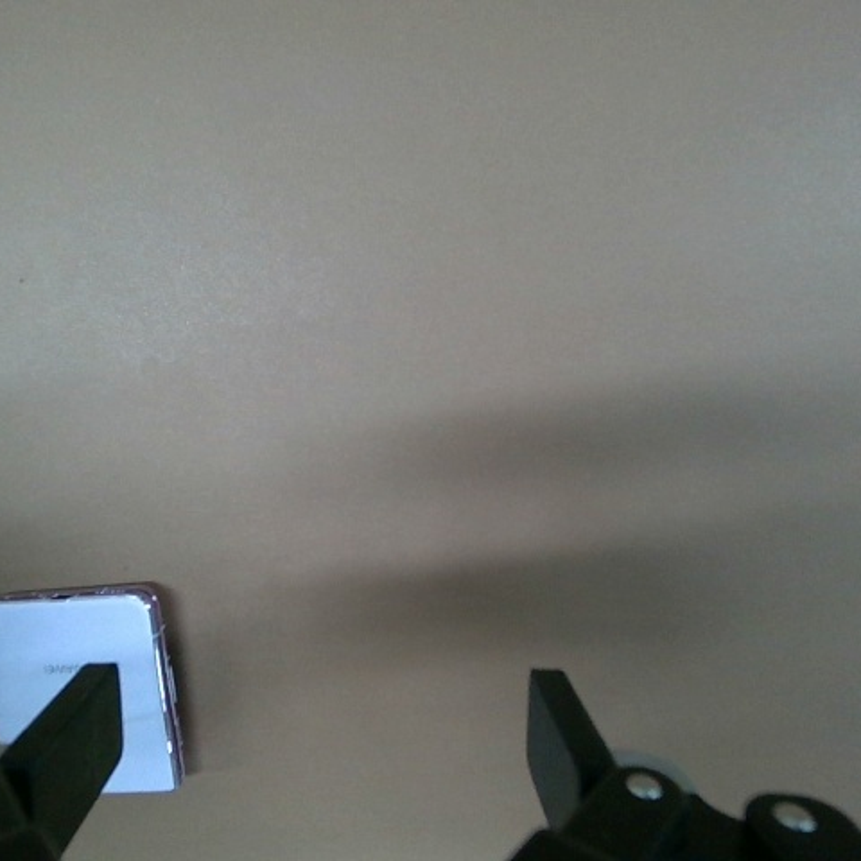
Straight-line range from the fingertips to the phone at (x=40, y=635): 0.17 m.
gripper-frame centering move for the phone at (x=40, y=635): 0.12 m left, 0.03 m down.
